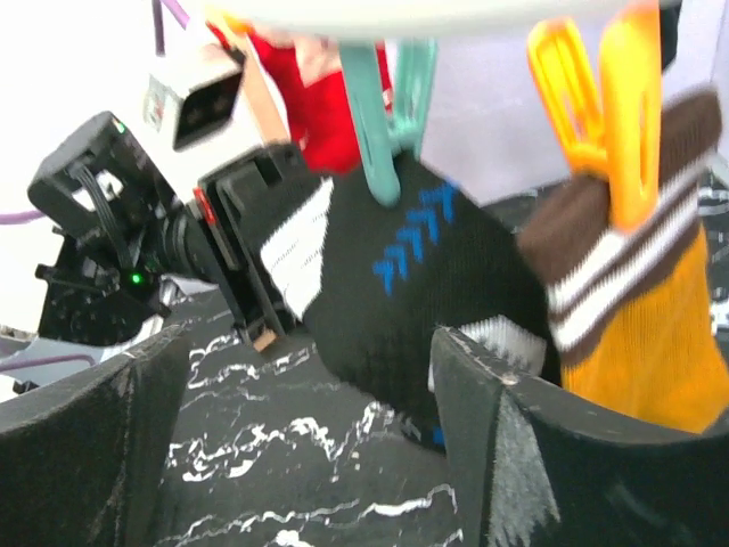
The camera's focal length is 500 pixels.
Prompt: From the camera, how far is the point at column 516, row 349? Tell me briefly.
Response: About 7.3 inches from the camera.

Prompt: Report the point-to-point distance between the point at column 337, row 471 and the point at column 516, row 349. Tell me briefly.
Response: My estimate is 12.7 inches.

Prompt: quick q: the point at column 337, row 471 under 10 inches from the cam? Return a boolean.
Response: false

Prompt: Who's closer to the camera, the point at column 129, row 182 or the point at column 519, row 386? Tell me briefly.
Response: The point at column 519, row 386 is nearer the lens.

